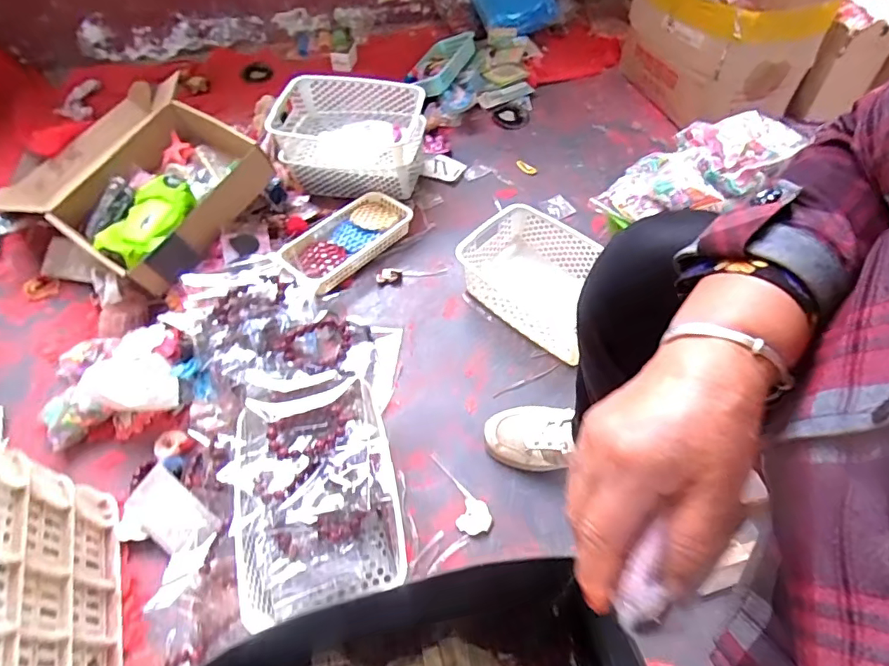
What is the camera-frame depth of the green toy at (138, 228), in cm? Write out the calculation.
Edge pixels: (182, 179), (110, 258)
Actual size across the view ≈ 19.7 cm
Size in pixels = sqrt((182 - 110)^2 + (258 - 179)^2) = 107 px
Focal length ≈ 500 px
Distance from the camera = focal length * actual size / size in pixels = 500 * 19.7 / 107 = 92.1 cm
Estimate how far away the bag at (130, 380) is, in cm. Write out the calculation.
Edge pixels: (41, 411), (200, 369)
Actual size across the view ≈ 26.3 cm
Size in pixels = sqrt((200 - 41)^2 + (411 - 369)^2) = 164 px
Distance from the camera = focal length * actual size / size in pixels = 500 * 26.3 / 164 = 80.2 cm
